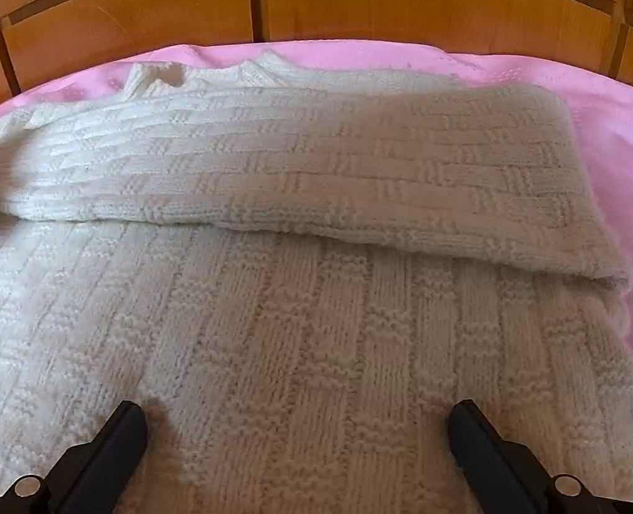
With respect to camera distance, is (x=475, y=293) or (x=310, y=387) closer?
(x=310, y=387)

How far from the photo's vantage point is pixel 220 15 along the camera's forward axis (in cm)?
35.0

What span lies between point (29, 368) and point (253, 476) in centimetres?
9.7

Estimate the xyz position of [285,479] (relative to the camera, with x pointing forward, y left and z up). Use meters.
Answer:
(0.095, 0.008, -0.061)

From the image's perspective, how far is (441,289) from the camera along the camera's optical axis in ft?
0.46

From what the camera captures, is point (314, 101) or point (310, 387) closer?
point (310, 387)

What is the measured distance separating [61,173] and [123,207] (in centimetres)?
7.2

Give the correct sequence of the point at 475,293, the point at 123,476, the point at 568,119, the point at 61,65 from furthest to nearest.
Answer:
1. the point at 61,65
2. the point at 568,119
3. the point at 475,293
4. the point at 123,476

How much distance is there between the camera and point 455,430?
9.9cm

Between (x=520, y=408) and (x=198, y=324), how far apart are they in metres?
0.11

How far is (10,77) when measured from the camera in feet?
1.32

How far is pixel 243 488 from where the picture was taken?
93 mm

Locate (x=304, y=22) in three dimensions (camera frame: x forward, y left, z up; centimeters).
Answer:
(34.7, 1.0, 24.3)

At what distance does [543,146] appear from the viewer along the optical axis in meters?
0.17

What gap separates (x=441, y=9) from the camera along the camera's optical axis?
315 millimetres

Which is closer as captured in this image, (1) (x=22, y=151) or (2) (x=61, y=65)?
(1) (x=22, y=151)

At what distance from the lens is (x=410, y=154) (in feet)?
0.57

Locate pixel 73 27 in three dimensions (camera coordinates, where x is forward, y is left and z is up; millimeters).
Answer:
(358, 298, 306)

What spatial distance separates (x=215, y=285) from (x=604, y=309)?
6.21 inches

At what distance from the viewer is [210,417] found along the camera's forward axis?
107 millimetres

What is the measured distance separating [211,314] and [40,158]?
0.19m

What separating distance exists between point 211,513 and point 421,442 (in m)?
0.06

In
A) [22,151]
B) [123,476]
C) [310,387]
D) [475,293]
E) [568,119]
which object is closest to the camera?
[123,476]
